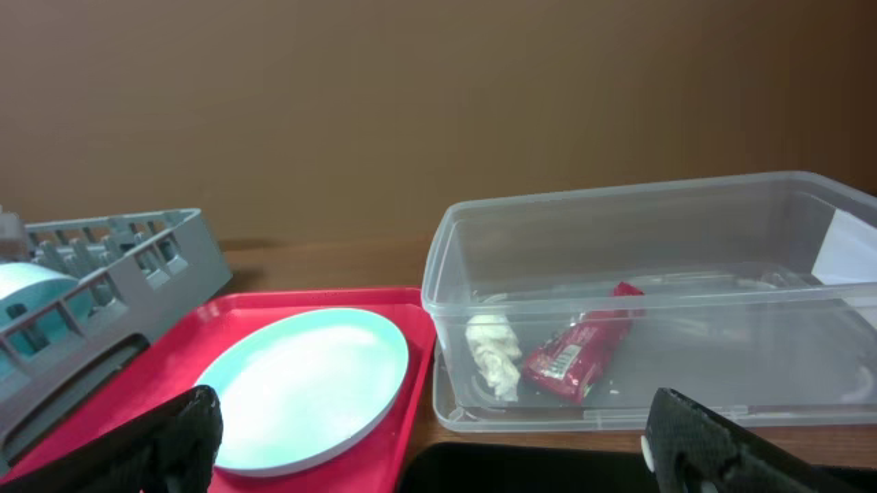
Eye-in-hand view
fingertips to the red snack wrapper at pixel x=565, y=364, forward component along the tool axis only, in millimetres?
158 millimetres
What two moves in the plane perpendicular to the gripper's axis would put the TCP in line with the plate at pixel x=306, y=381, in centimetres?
11.2 centimetres left, then 19.6 centimetres down
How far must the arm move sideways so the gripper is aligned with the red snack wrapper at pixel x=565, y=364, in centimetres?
8.4 centimetres right
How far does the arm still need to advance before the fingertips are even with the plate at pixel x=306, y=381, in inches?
9.0 inches
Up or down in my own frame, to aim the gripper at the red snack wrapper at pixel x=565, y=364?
down
